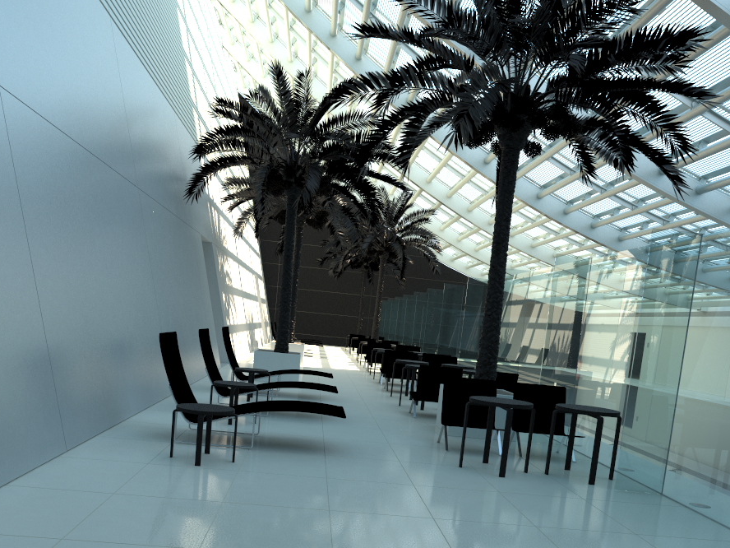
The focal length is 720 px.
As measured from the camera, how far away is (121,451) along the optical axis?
266 inches

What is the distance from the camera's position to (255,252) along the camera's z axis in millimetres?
36393

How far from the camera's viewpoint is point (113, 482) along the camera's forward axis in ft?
18.1

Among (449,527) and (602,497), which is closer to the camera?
(449,527)

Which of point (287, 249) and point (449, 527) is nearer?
point (449, 527)

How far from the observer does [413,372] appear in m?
14.4

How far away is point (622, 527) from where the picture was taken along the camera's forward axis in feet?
18.6

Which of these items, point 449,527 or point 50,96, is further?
point 50,96

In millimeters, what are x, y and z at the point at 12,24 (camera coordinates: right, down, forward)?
(-3339, -2311, 7351)

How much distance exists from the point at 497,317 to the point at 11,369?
22.2 feet

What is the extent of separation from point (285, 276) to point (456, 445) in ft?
25.8

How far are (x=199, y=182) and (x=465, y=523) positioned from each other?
464 inches

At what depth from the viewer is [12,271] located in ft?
20.1

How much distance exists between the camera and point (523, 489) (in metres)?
6.78

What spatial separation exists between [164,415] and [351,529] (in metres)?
5.15

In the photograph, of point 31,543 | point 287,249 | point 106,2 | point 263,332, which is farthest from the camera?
point 263,332

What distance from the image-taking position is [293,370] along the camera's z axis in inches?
525

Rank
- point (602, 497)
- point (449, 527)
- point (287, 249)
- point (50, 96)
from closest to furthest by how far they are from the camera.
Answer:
point (449, 527)
point (602, 497)
point (50, 96)
point (287, 249)

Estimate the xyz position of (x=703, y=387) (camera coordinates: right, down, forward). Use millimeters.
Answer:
(3219, 1074, 6780)

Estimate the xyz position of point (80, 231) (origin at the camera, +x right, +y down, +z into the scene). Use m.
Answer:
(-3.18, -0.46, 8.22)

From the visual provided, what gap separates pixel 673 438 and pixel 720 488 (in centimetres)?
98

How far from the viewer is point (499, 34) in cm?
977

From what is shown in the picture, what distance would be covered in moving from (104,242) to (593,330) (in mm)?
6435
